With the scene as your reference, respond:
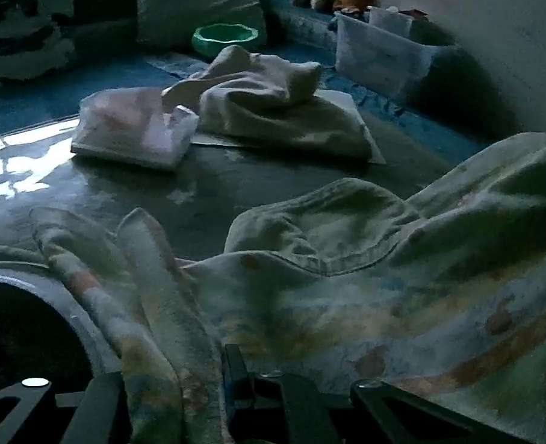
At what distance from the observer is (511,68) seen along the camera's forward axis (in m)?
1.40

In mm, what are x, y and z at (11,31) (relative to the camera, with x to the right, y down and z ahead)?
(-935, -729, 1347)

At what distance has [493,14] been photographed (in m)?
1.37

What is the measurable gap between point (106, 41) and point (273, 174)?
1530 millimetres

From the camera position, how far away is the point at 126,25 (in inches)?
67.36

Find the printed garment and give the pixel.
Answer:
(410, 299)

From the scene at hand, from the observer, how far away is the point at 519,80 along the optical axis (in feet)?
4.56

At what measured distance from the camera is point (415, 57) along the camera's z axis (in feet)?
4.72

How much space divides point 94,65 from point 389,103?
43.49 inches

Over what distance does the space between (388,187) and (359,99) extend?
42.93 inches

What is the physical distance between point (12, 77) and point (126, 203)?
4.467 ft

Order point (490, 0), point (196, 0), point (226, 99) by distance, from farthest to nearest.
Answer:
point (196, 0)
point (490, 0)
point (226, 99)

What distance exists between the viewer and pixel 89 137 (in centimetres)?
43.8

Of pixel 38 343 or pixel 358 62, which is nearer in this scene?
pixel 38 343

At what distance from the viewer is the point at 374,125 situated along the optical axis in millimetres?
620

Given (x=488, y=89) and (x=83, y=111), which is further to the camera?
(x=488, y=89)

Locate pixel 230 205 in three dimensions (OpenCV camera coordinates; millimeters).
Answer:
(-40, -15, 419)

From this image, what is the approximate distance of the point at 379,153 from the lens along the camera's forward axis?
55.4 cm
